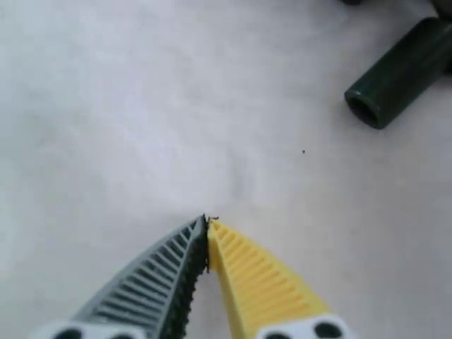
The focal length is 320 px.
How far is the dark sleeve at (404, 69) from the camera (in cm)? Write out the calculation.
Actual size ≈ 2.2 cm
Endpoints: (388, 51), (424, 90)
Apparent size = √((424 - 388)² + (90 - 51)²) = 53 px
Depth = focal length × actual size / apparent size = 320 × 2.2 / 53 = 13.3 cm
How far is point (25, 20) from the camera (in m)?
0.157
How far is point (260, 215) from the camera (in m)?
0.143
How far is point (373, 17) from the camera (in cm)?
14.6
